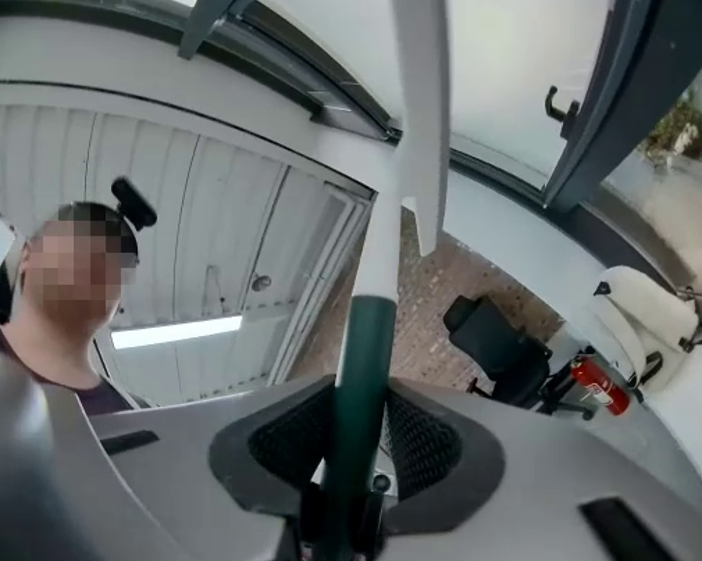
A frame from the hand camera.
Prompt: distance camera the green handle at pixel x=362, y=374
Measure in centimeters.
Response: 9.8 cm

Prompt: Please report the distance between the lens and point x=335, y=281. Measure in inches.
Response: 105.4 in

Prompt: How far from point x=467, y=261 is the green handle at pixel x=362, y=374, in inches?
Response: 77.2 in

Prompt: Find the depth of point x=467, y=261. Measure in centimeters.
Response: 174.0 cm

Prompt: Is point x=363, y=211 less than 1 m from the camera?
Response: No

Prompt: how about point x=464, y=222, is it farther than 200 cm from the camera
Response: No

